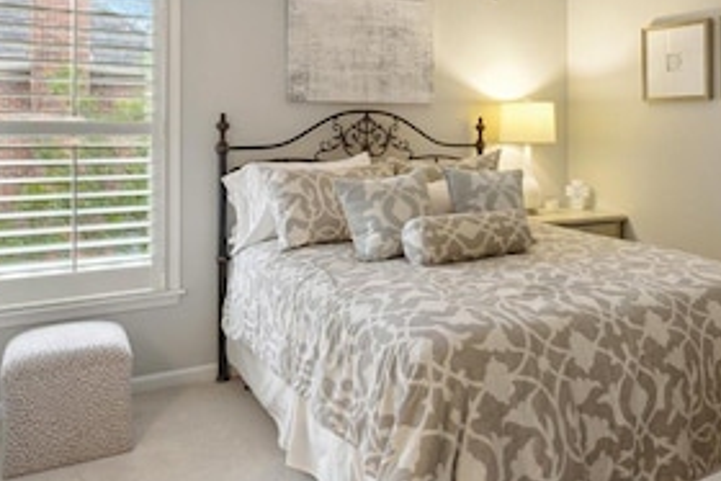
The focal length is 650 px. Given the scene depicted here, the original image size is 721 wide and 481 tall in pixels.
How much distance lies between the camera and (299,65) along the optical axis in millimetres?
3792

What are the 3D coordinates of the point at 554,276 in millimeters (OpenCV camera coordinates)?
(740, 122, 2432)

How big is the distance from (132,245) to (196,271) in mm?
371

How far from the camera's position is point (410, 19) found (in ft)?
13.3

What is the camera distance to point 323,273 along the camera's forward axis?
106 inches

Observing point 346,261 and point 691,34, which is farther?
point 691,34

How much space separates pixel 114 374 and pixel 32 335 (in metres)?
0.45

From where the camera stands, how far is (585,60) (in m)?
4.54

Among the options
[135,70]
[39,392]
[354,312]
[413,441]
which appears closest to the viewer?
[413,441]

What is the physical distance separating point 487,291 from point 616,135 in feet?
8.71

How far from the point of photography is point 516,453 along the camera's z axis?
1808 mm

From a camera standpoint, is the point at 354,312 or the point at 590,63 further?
the point at 590,63

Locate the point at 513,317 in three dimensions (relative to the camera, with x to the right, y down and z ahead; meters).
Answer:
(0.47, 0.22, 1.98)

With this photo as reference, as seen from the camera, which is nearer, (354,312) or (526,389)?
(526,389)

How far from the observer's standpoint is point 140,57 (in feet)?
11.3

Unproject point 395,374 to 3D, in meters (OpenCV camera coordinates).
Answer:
(0.11, 0.36, 1.89)

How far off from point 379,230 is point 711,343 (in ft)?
4.58

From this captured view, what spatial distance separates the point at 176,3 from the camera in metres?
3.44

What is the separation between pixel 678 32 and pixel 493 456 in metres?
3.14

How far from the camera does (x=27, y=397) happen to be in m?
2.87

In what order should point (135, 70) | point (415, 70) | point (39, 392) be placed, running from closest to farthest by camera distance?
point (39, 392), point (135, 70), point (415, 70)

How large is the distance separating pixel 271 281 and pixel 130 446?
0.94 meters

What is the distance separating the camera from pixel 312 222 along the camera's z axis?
3228 mm
